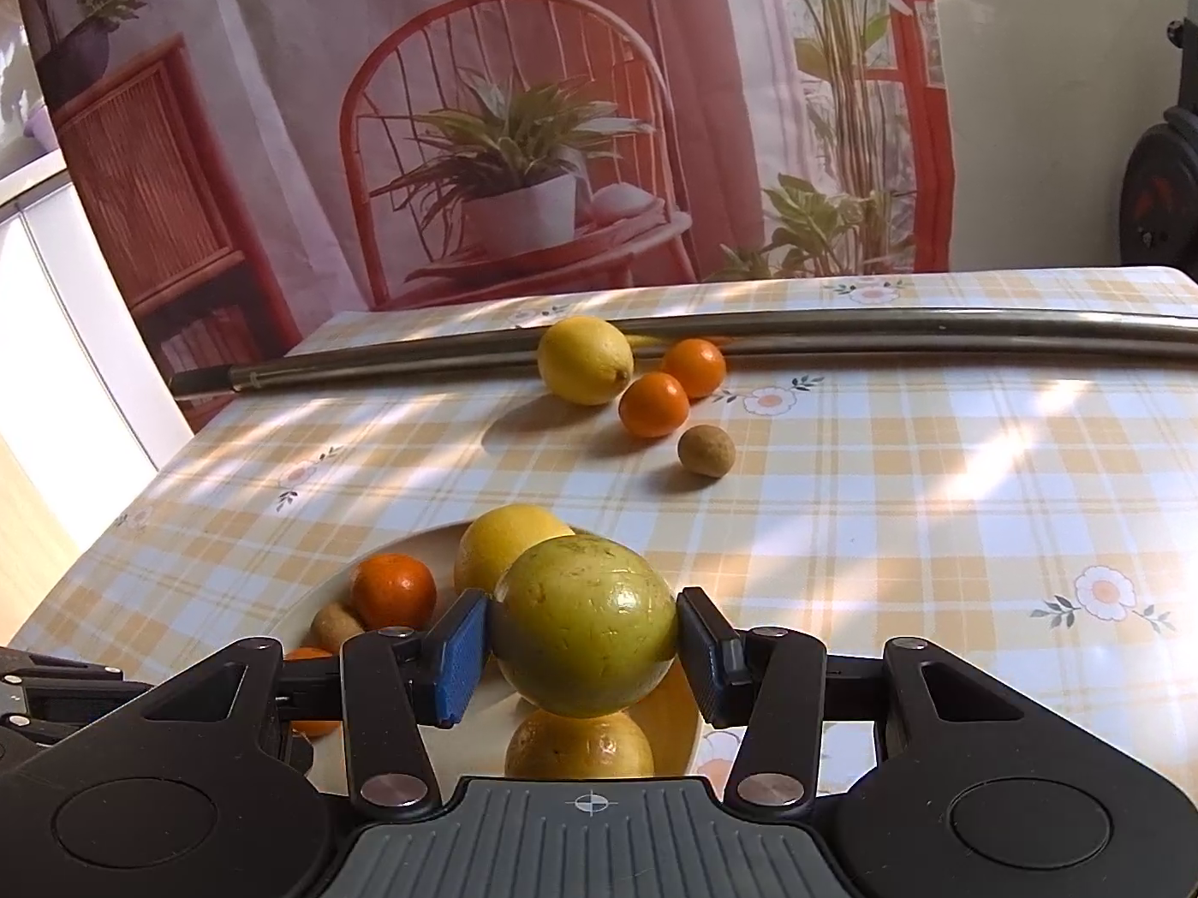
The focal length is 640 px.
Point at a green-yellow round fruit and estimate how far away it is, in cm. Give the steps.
Location: (581, 617)
Endpoints: (491, 626), (675, 626)
Apparent size = 675 - 491 = 184 px
Actual size ≈ 3.8 cm
Depth = focal length · actual size / apparent size = 640 · 3.8 / 184 = 13.2 cm
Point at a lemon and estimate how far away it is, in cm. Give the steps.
Location: (581, 354)
Endpoints: (538, 360), (633, 360)
Apparent size = 633 - 538 = 95 px
Actual size ≈ 5.8 cm
Depth = focal length · actual size / apparent size = 640 · 5.8 / 95 = 39.1 cm
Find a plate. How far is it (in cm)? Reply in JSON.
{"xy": [473, 748], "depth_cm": 22.3}
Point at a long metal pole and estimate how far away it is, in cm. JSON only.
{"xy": [953, 331], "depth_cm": 34.4}
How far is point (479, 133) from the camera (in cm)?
68.7
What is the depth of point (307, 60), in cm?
58.2
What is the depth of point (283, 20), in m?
0.546
